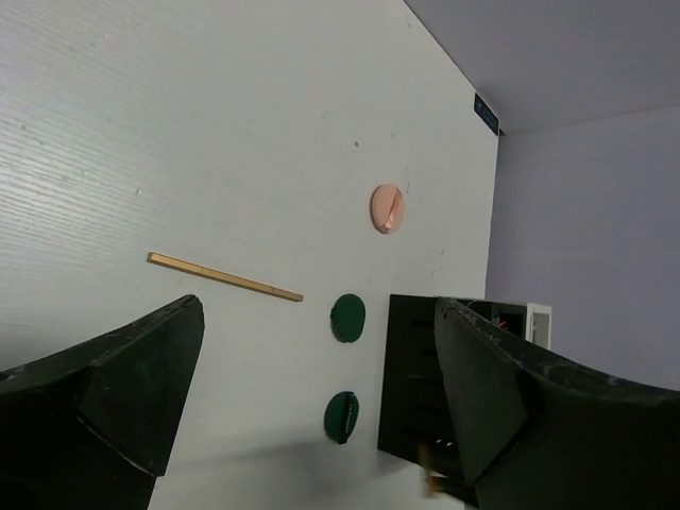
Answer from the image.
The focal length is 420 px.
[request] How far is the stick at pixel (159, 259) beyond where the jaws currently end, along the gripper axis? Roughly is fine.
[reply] Approx. 11 centimeters.
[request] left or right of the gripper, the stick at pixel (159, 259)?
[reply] Left.
